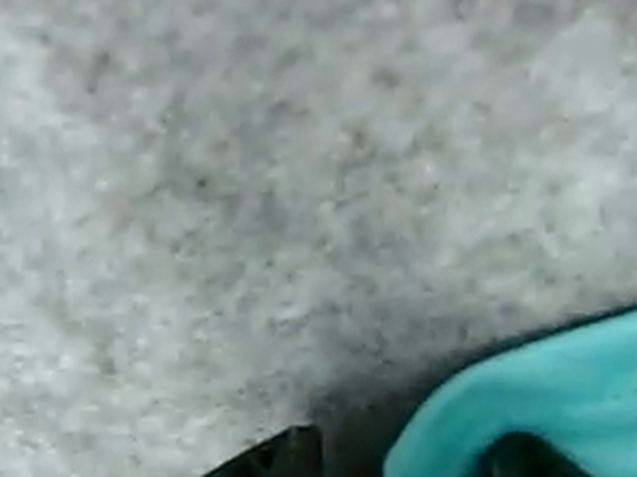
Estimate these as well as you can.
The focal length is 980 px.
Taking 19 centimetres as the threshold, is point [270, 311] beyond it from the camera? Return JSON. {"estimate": false}
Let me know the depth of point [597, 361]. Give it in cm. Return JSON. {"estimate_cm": 10.5}
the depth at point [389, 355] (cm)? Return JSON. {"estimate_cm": 11.1}
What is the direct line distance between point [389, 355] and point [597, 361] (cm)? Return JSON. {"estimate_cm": 2.3}
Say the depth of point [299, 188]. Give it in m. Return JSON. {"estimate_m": 0.099}
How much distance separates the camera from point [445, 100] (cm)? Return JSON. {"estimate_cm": 9.1}
